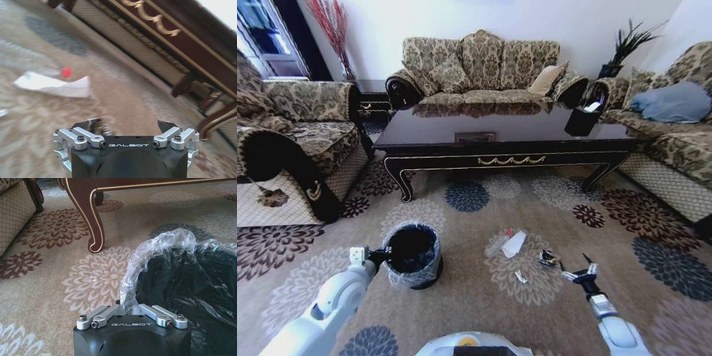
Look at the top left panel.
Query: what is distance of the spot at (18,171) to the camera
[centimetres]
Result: Around 21.0 cm.
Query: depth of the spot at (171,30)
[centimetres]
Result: Somewhere near 70.1 cm.
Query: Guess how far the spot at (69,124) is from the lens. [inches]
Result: 13.5 in or so.
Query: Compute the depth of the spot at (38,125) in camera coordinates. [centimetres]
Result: Estimated at 28.9 cm.
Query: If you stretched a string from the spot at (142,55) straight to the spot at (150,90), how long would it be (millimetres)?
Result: I'd say 890 mm.
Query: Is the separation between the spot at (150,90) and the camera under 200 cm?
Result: yes
